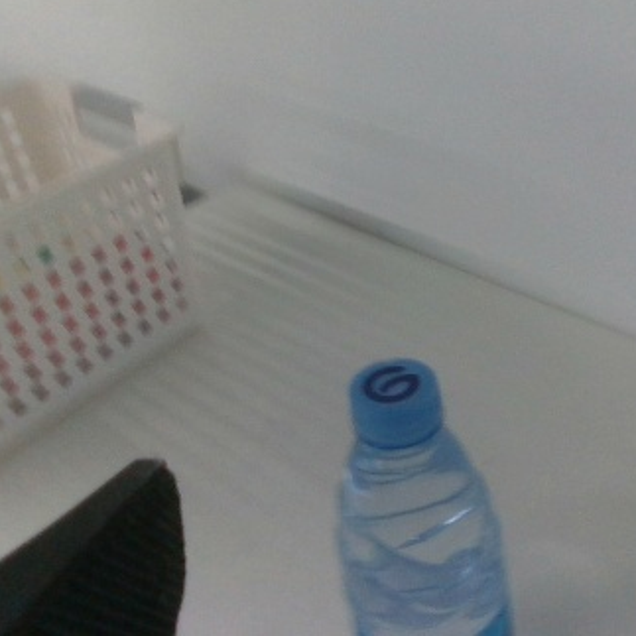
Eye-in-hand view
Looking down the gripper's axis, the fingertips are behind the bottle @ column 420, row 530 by 0.152 meters.
